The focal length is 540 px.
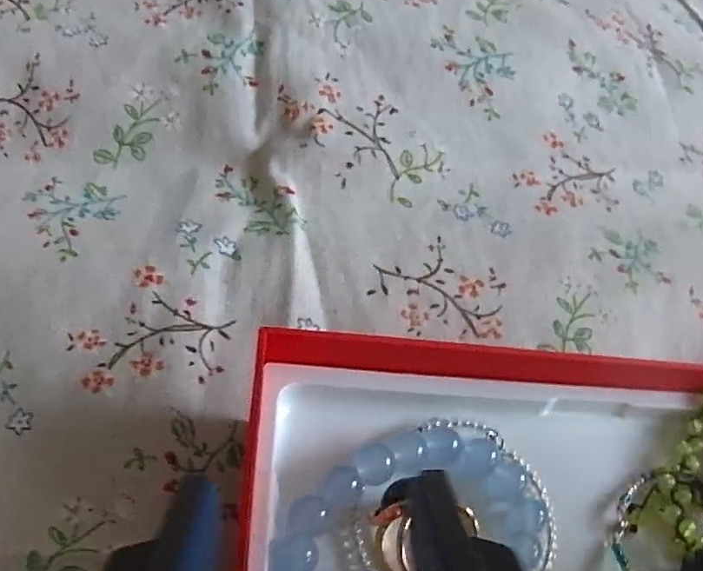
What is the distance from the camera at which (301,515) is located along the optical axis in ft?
0.547

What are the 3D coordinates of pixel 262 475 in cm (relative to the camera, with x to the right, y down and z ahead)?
(-2.4, 5.2, 16.6)

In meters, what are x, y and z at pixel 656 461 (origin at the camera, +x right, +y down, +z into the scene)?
(0.107, 0.060, 0.195)

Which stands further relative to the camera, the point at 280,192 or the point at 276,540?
the point at 280,192

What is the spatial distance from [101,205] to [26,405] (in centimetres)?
9.8

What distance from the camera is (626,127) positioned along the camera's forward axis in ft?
1.100

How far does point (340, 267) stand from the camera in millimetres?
260

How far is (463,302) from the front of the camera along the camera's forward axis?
10.16 inches

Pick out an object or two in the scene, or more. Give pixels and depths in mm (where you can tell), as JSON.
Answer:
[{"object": "pale blue bead bracelet", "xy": [319, 513]}, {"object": "green bead bracelet", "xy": [697, 439]}, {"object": "red box", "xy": [493, 358], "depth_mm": 190}]

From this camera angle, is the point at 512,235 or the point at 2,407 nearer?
the point at 2,407

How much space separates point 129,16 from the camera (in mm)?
310

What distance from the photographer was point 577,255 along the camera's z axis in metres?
0.284

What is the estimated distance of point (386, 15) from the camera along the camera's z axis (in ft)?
1.086

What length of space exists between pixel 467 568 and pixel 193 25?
30.6 cm

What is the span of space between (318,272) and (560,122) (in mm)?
169

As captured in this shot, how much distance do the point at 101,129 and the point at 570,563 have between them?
272 millimetres

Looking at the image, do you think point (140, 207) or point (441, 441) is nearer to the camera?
point (441, 441)

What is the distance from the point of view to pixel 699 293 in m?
0.283
